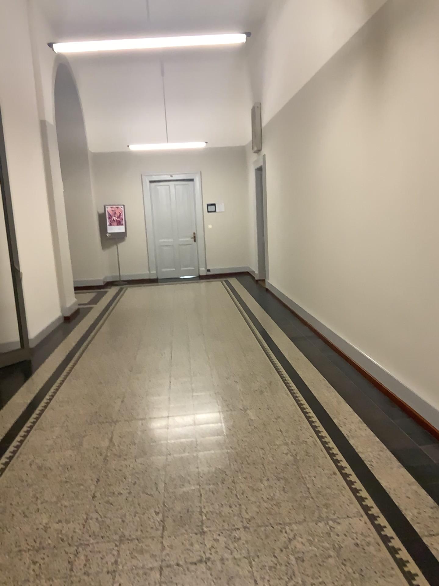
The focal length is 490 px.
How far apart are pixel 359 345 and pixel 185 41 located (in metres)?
3.05

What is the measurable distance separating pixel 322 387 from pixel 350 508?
1701 millimetres

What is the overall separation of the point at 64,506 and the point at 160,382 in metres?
1.86

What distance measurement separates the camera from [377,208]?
394cm

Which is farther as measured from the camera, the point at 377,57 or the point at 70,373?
the point at 70,373

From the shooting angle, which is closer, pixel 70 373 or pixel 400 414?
pixel 400 414

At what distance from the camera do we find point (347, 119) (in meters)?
4.51

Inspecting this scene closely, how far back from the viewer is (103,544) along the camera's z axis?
91.5 inches

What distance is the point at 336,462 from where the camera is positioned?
9.71ft

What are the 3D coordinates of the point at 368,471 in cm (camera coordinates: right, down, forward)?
(87, 107, 282)

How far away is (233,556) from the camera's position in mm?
2209

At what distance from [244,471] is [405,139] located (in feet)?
8.09

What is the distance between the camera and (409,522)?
2.37 metres

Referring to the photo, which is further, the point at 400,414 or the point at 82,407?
the point at 82,407

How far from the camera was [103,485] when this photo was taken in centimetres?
283

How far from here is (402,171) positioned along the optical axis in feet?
11.4

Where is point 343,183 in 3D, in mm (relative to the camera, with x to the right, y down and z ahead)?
(1212, -1006, 4742)

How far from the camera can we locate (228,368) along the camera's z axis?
4.77 m

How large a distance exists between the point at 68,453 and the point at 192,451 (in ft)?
2.73

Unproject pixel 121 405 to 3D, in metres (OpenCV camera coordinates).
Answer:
(-0.80, 0.97, 3.99)

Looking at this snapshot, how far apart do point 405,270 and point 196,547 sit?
7.81ft

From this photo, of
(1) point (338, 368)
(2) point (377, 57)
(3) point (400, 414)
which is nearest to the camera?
(3) point (400, 414)

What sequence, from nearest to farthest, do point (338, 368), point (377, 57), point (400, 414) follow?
point (400, 414) → point (377, 57) → point (338, 368)
